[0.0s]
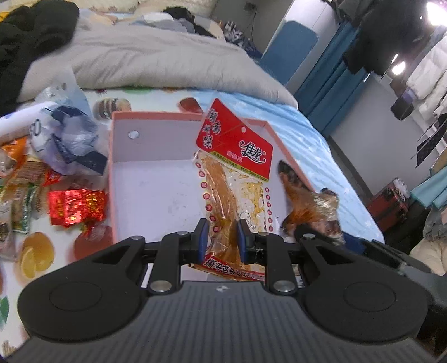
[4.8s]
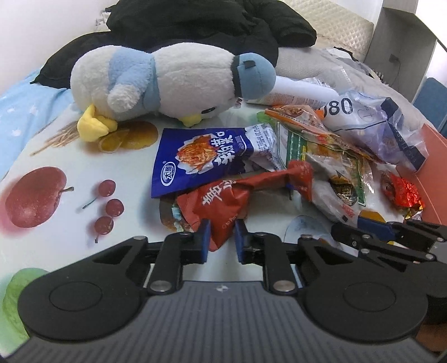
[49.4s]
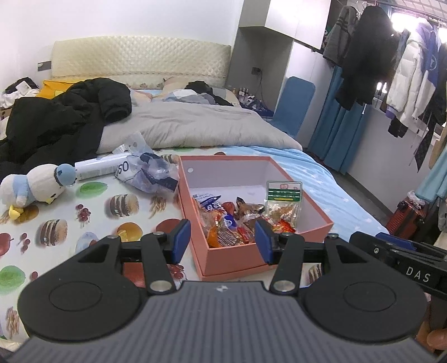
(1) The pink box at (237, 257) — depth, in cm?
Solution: 35.9 centimeters
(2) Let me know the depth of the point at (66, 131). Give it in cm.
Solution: 60.8 centimeters
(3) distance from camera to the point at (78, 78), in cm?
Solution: 143.3 centimeters
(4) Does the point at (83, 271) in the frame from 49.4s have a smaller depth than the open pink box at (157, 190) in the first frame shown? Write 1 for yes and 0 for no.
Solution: 1
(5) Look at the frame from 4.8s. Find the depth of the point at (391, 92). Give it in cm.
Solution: 68.3 centimeters
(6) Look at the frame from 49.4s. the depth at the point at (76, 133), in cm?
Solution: 64.2 centimeters
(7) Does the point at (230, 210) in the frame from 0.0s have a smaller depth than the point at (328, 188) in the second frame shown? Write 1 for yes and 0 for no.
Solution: 1
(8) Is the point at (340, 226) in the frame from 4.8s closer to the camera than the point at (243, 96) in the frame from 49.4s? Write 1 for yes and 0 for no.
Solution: 1
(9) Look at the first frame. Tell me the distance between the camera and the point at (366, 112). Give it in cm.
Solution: 168.5 centimeters
